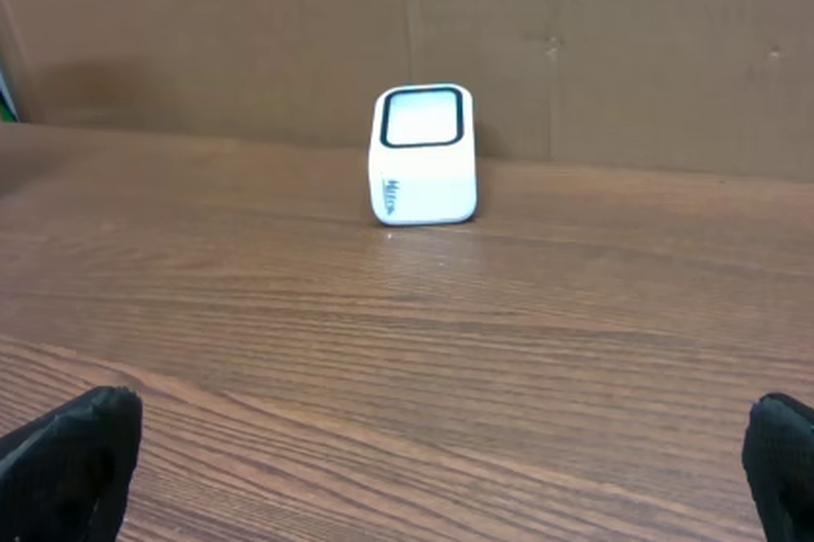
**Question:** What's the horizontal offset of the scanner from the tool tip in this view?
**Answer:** 1.9 cm left, more or less.

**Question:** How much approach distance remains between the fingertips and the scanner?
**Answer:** 41.8 cm or so.

